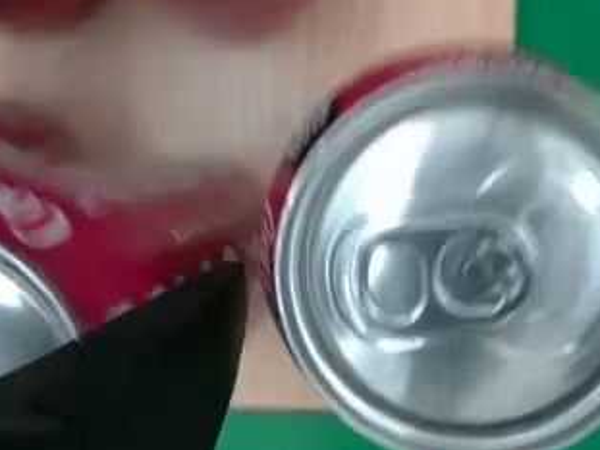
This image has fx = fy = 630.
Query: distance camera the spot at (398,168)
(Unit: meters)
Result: 0.078 meters
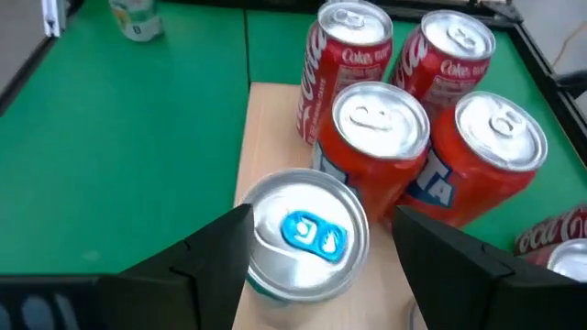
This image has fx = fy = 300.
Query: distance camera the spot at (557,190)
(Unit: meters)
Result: 0.354 meters
